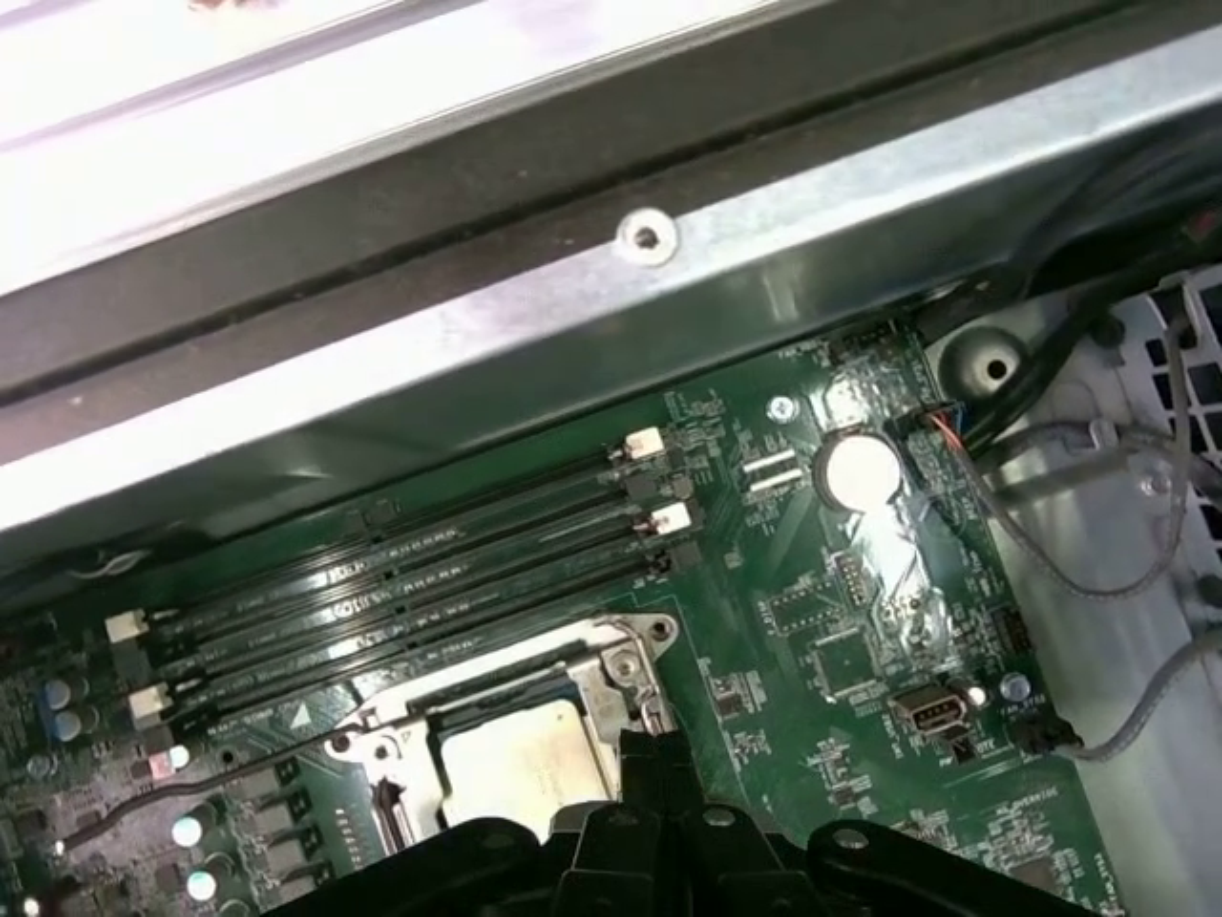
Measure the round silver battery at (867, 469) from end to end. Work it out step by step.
Physical span ≈ 2.4 cm
Opposite edges: (812, 469), (904, 469)
Apparent span = 904 − 812 = 92 px
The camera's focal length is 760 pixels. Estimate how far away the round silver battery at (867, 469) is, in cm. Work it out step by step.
Depth = focal length × physical span / apparent span = 760 × 2.4 / 92 = 19.8 cm
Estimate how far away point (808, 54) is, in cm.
6.2
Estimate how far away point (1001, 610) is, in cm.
20.6
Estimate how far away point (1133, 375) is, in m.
0.223
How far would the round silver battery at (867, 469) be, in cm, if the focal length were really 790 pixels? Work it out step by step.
Depth = focal length × physical span / apparent span = 790 × 2.4 / 92 = 20.6 cm
